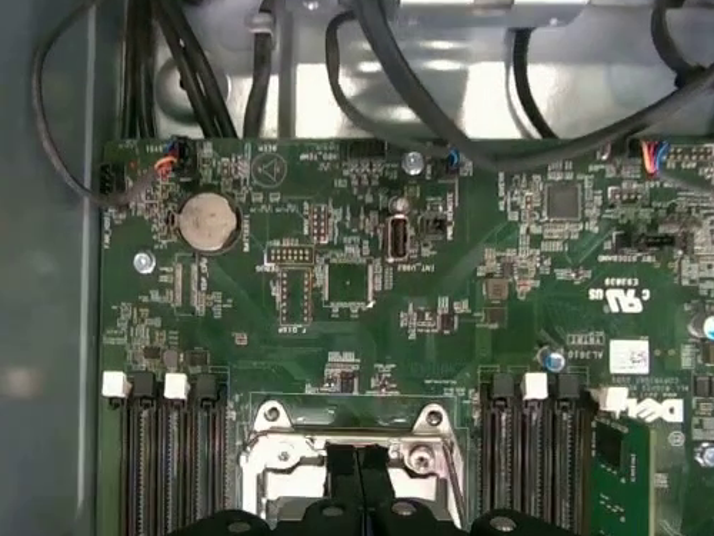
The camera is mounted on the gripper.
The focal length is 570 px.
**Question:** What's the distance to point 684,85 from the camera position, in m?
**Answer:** 0.184 meters or so.

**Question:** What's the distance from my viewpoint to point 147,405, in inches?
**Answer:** About 7.3 inches.

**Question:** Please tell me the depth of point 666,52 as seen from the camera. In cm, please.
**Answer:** It's 18.7 centimeters away.

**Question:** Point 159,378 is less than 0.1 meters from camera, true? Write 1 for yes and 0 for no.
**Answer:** 0

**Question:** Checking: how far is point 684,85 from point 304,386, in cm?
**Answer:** About 15.9 centimeters, straight-line.

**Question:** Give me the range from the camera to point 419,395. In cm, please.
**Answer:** Roughly 19.8 centimeters.

